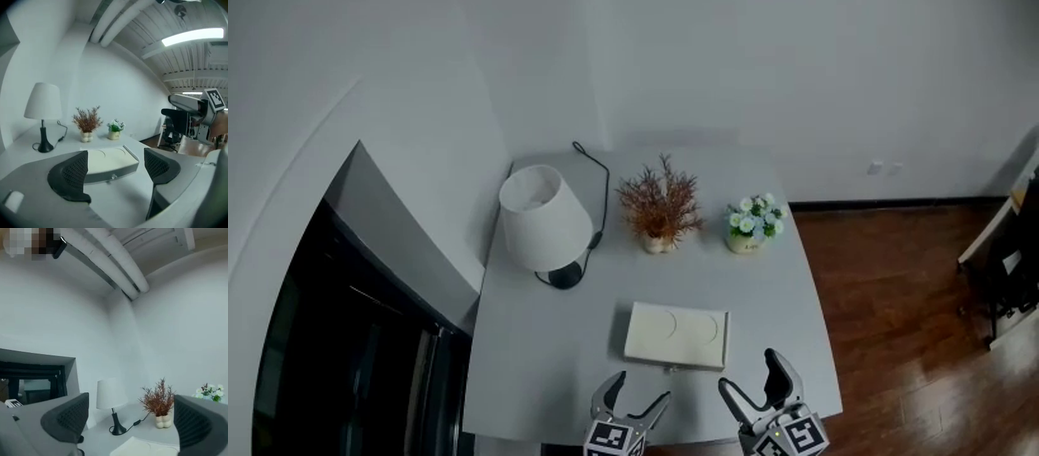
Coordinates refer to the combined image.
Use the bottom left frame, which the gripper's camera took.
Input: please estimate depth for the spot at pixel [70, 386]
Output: 782 millimetres
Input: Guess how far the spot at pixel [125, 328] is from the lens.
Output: 1276 millimetres
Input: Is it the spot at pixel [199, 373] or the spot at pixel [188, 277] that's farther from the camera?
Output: the spot at pixel [188, 277]
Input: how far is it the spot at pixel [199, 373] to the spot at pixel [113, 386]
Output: 982 millimetres
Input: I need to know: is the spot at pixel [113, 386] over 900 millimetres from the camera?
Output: no
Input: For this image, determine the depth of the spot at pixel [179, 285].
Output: 1027 millimetres
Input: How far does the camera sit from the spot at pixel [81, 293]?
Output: 1277 millimetres
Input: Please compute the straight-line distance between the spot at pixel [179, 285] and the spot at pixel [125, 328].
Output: 1042 millimetres
